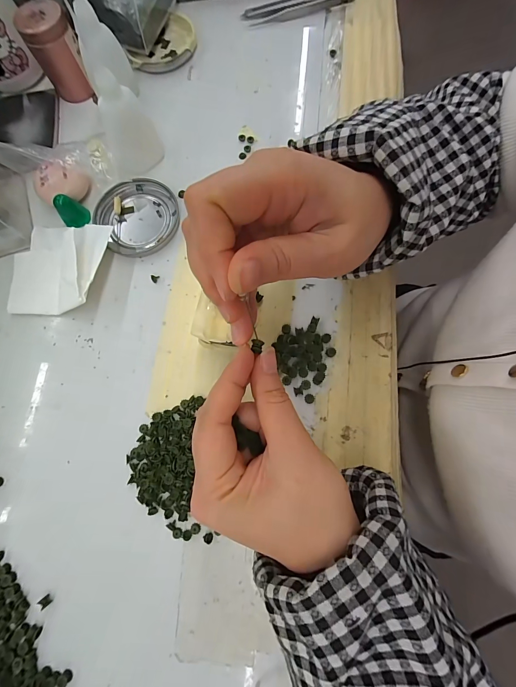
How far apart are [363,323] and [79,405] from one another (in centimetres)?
24.7

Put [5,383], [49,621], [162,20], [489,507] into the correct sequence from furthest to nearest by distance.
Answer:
[162,20], [5,383], [49,621], [489,507]

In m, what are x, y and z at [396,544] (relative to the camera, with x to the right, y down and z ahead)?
(0.061, 0.089, 0.138)

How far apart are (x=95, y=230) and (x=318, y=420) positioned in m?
0.26

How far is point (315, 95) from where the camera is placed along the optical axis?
316 mm

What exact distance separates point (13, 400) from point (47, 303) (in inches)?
3.43

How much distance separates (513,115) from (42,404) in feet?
1.41

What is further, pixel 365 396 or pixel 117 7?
pixel 117 7

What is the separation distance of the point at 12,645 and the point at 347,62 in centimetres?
57.9

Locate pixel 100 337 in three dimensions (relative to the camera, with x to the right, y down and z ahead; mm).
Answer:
(-137, -6, 267)

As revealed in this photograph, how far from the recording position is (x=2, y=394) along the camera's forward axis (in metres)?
0.26

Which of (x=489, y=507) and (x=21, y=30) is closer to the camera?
(x=489, y=507)

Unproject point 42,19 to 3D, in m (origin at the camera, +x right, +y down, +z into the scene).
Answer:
(-0.194, -0.293, 0.268)

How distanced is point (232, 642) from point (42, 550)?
0.15 meters

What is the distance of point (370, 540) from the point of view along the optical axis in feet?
0.46

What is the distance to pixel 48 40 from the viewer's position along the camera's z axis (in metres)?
0.28

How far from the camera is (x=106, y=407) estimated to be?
254mm

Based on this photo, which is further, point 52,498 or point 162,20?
point 162,20

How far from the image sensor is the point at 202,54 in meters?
0.34

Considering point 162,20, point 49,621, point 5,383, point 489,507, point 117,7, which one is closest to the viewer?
point 489,507

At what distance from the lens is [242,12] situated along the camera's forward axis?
1.136 feet

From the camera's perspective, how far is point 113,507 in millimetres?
232

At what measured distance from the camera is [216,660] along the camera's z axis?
0.694ft
